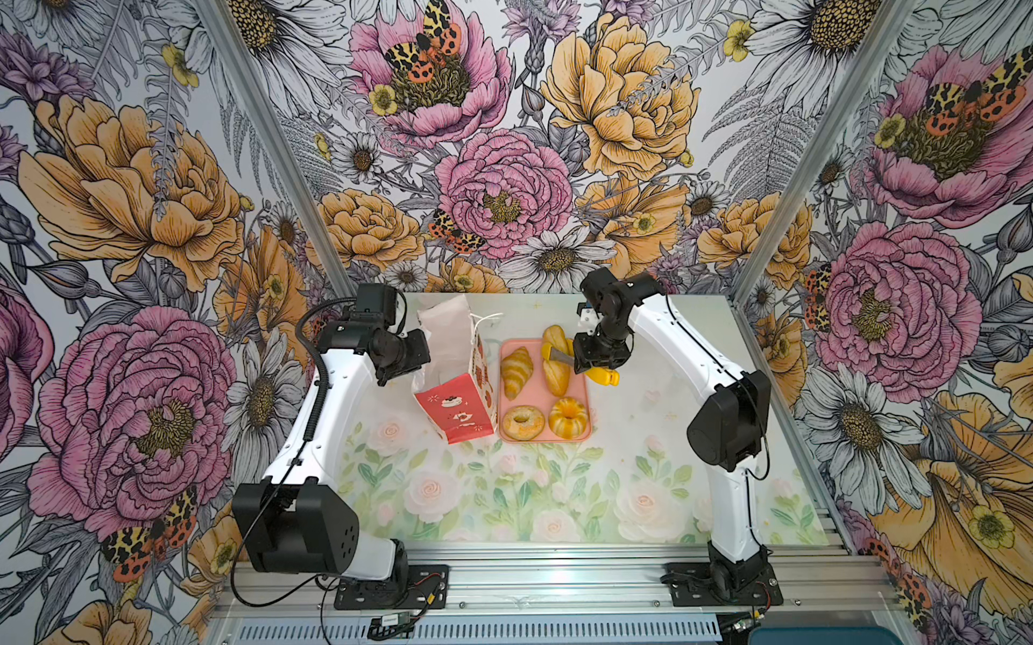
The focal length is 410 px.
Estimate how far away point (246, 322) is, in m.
0.821
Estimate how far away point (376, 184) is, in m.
0.995
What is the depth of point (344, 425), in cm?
49.3
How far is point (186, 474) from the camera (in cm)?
67.6
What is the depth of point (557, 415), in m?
0.935
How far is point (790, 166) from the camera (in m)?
0.966
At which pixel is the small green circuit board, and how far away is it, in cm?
(390, 624), 72.2 cm
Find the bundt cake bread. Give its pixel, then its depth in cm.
(568, 417), 94.2 cm
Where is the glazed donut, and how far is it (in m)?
(519, 423), 0.937 m
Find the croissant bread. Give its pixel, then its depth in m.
(516, 367), 1.029 m
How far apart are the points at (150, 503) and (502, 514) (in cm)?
57.3
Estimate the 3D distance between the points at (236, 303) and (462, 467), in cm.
56.0
